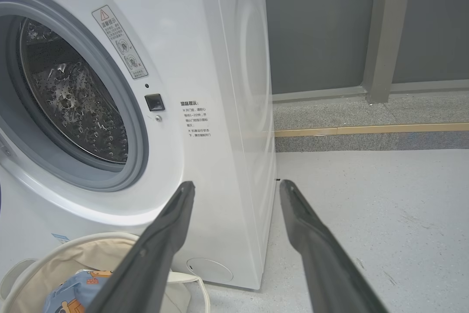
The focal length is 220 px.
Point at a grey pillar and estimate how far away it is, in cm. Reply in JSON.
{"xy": [376, 73], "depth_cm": 92.2}
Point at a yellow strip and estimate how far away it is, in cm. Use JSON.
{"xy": [449, 127], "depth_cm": 78.5}
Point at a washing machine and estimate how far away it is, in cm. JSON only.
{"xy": [115, 88], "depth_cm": 28.5}
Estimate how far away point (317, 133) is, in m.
0.925
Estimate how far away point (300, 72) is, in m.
1.091
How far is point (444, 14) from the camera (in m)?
0.811
